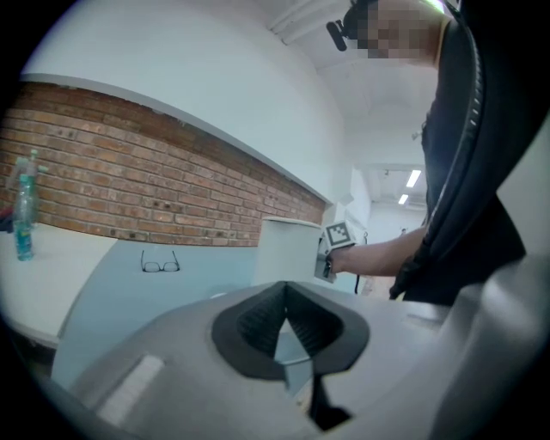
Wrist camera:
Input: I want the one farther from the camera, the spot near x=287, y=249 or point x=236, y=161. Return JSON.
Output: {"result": "point x=236, y=161"}
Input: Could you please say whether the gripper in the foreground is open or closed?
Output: The gripper appears closed, with the tips of its black jaws meeting.
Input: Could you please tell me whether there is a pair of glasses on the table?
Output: Yes, there is a pair of glasses on the table.
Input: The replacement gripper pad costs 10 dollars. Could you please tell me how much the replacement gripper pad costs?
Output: The replacement gripper pad costs 10 dollars.
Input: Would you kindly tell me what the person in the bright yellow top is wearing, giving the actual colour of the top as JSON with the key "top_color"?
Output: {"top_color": "black, not bright yellow"}
